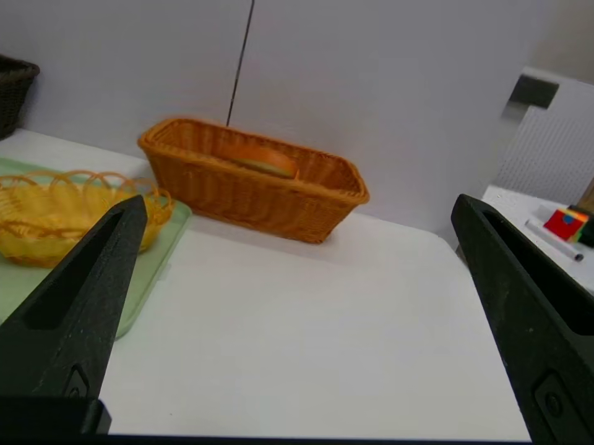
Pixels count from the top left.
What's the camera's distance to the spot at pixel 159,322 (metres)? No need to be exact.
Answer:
approx. 0.32 m
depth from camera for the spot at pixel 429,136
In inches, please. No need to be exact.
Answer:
approx. 25 in
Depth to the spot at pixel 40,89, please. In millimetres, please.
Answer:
approx. 600 mm
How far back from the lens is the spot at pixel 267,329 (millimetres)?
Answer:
approx. 349 mm
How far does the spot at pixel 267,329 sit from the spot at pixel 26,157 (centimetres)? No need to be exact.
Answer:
approx. 43 cm
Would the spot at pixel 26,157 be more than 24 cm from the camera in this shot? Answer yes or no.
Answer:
yes
